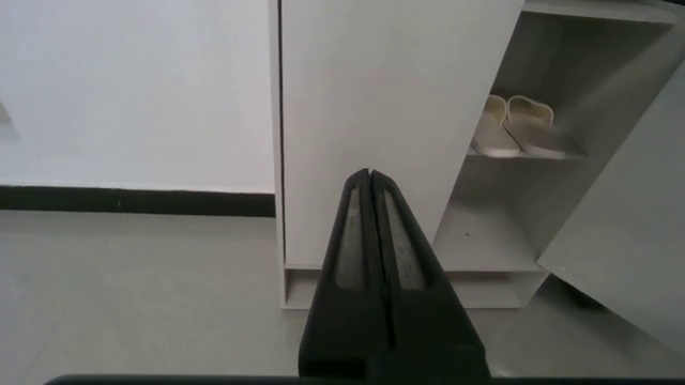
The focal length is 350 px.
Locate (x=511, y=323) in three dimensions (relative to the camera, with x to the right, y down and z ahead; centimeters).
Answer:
(32.4, 24.0, 65.4)

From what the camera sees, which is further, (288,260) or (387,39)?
(288,260)

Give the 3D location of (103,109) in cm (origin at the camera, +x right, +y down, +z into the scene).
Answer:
(-41.0, -15.1, 60.5)

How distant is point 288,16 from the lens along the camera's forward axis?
29.5 cm

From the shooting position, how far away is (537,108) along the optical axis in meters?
0.547

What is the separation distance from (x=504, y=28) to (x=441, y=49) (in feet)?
0.196

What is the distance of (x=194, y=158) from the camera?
67.4 centimetres

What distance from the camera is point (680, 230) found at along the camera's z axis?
0.436 meters

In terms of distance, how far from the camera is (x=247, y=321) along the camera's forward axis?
1.967ft

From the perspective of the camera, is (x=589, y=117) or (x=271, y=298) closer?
(x=589, y=117)

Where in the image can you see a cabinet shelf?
[528,155]

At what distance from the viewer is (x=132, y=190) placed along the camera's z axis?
2.323ft

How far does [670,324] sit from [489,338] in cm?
25.1

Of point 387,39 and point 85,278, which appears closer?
point 387,39

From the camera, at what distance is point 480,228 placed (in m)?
0.649

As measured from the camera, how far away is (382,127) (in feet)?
1.234

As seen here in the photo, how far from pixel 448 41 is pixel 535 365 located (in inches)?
22.56

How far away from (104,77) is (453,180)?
57.2 centimetres
